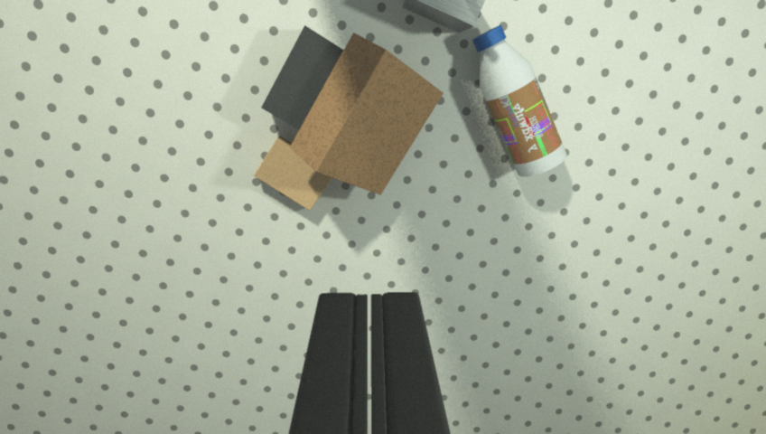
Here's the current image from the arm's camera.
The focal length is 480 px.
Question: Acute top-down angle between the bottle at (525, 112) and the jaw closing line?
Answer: 62 degrees

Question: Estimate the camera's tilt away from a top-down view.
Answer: 17 degrees

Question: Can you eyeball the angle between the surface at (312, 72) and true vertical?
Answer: 90 degrees

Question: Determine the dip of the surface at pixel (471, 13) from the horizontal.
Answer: 0 degrees

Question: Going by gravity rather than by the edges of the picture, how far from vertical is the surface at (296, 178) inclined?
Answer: 90 degrees

